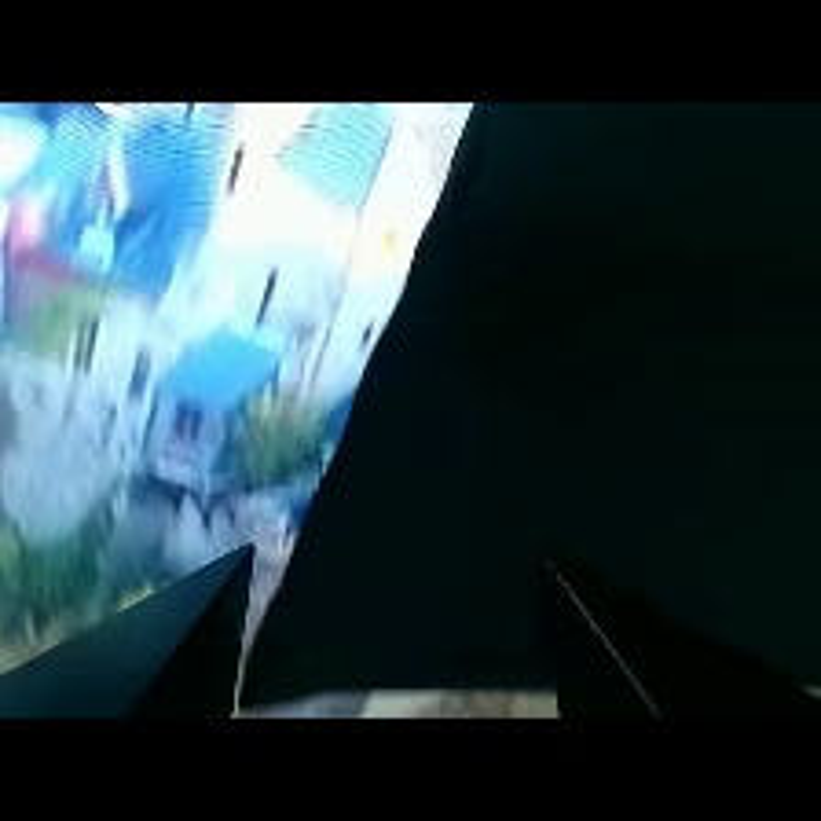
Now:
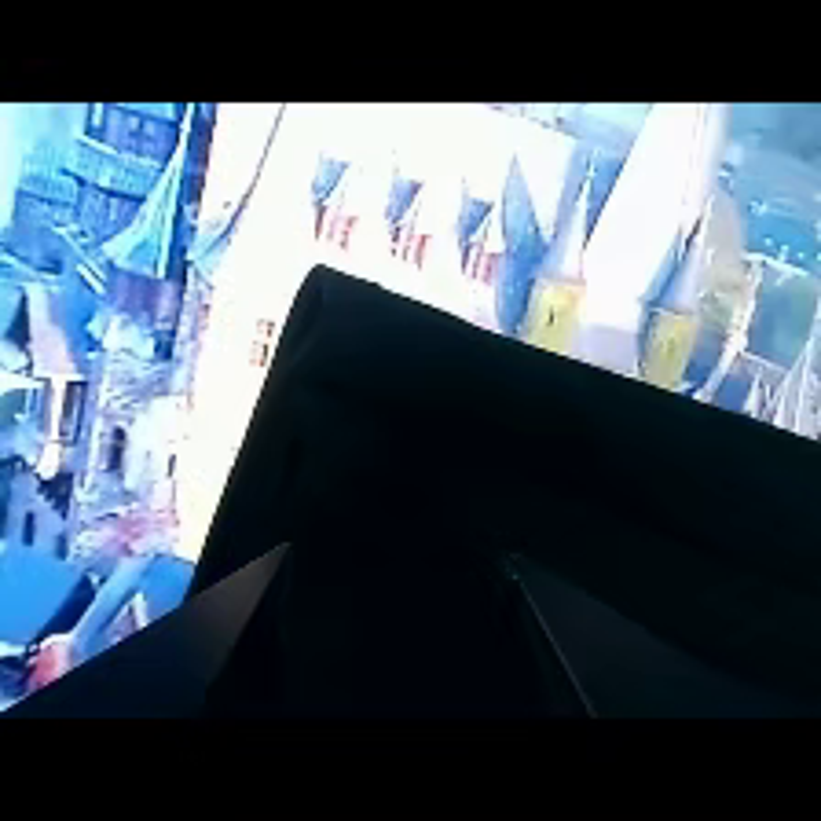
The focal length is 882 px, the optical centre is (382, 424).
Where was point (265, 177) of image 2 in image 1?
out of view
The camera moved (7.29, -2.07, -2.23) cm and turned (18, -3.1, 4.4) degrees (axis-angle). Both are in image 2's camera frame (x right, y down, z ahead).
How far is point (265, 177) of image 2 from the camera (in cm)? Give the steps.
In image 1: out of view, so can't triangulate
Estimated depth: about 25.8 cm
